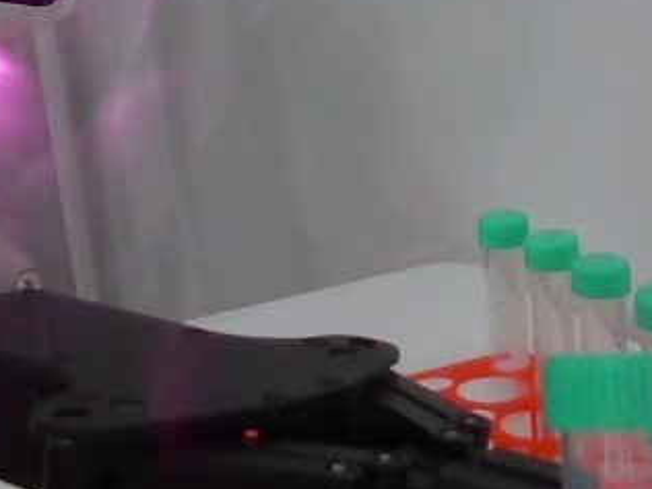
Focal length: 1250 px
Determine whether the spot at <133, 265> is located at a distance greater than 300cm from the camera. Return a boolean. false
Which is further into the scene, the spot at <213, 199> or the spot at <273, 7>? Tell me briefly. The spot at <213, 199>, it's more distant.
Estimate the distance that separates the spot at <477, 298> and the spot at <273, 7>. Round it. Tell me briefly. Best guess: 35cm.
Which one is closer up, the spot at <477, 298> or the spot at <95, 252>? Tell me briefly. Going with the spot at <477, 298>.
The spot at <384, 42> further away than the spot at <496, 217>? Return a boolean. true
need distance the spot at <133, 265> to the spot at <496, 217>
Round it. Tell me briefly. I get 100cm.
